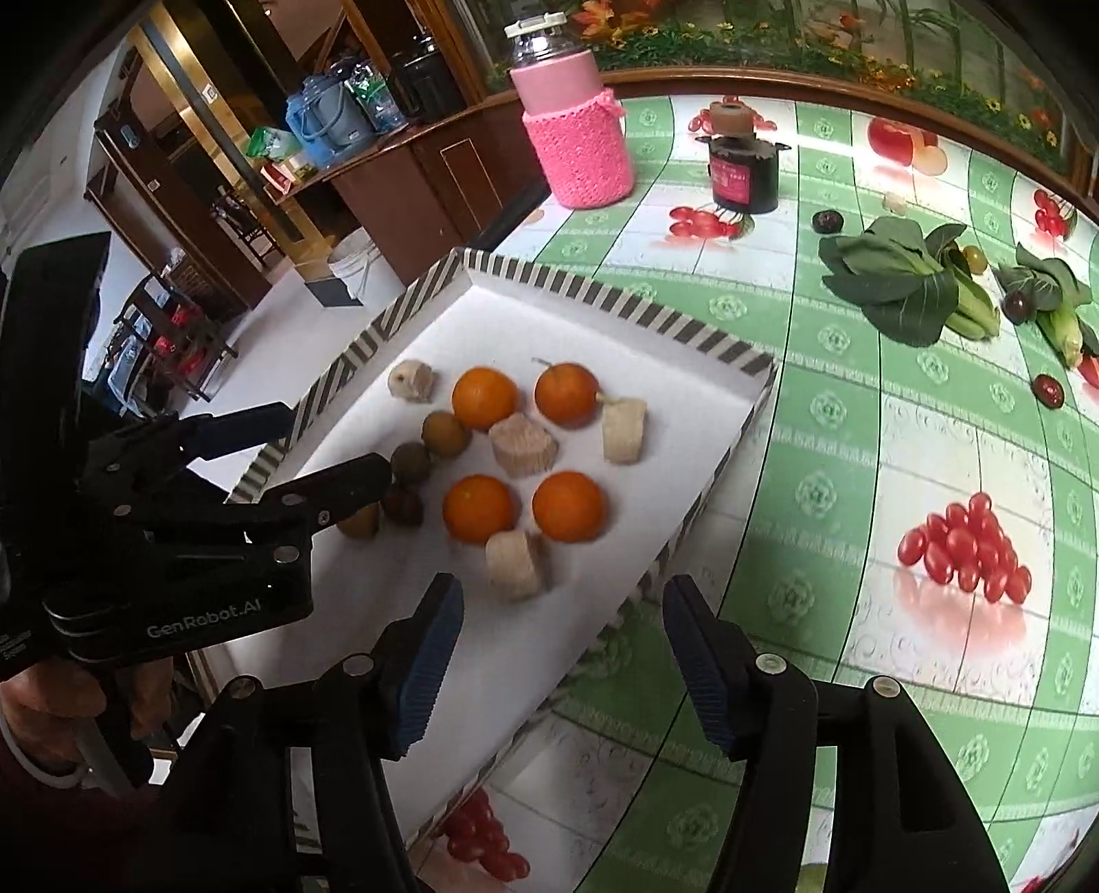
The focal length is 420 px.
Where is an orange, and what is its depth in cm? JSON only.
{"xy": [570, 507], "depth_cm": 17.0}
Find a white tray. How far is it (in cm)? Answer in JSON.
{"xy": [479, 308], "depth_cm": 27.5}
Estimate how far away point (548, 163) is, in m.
0.288
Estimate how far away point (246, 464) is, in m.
1.577
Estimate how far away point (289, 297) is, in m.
2.355
